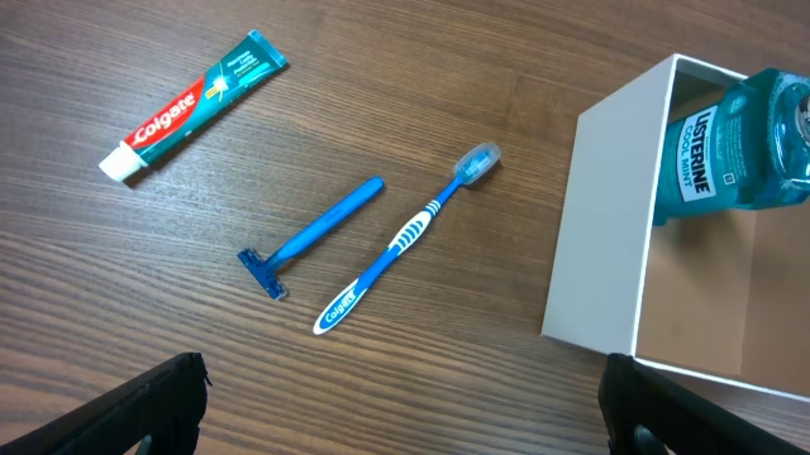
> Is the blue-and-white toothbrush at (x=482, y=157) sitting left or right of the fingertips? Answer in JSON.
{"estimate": "right"}
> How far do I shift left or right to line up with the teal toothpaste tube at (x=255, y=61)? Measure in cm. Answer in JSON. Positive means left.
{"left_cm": 10.9}
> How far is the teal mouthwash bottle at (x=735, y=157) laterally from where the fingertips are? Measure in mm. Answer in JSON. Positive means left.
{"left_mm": -170}
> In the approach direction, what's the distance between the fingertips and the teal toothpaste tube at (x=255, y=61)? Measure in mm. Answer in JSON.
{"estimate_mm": 248}
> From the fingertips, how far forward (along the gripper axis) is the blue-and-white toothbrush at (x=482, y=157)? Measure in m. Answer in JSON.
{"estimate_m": 0.226}
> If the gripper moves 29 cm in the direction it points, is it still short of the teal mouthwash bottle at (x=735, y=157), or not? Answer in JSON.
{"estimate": false}
